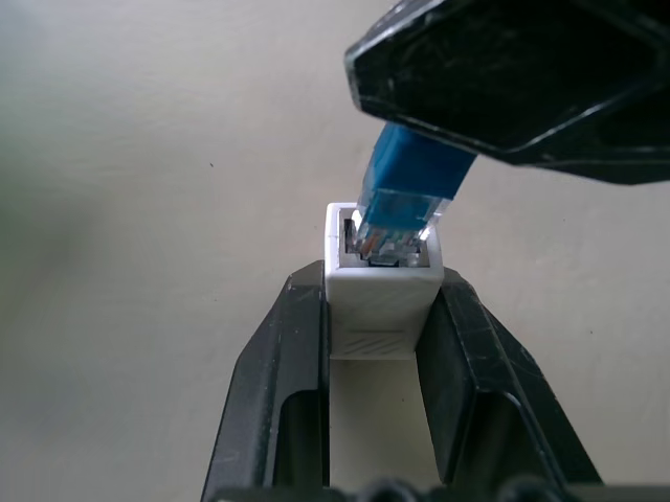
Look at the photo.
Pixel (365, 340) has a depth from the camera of 9 cm.
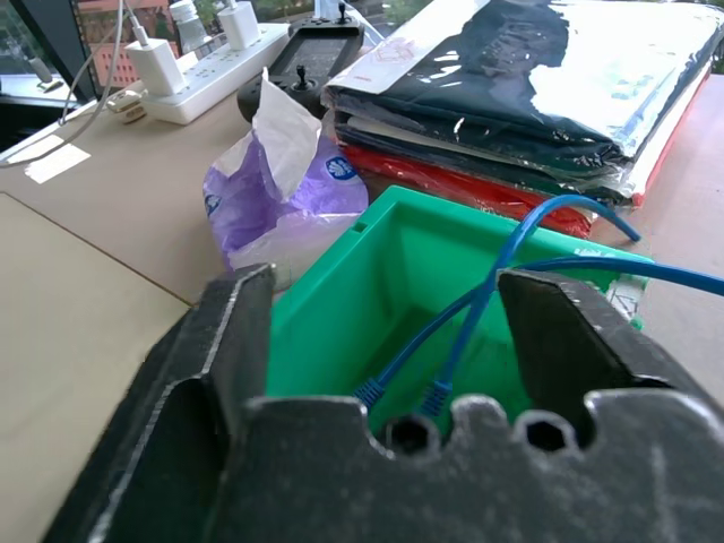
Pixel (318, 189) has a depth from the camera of 28 cm.
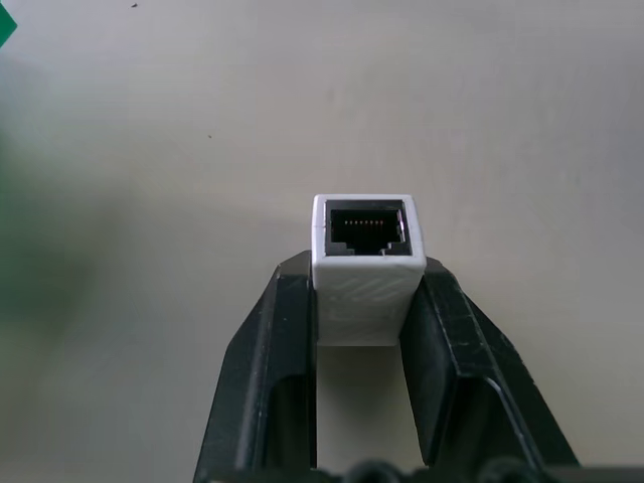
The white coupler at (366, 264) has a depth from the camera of 7 cm.
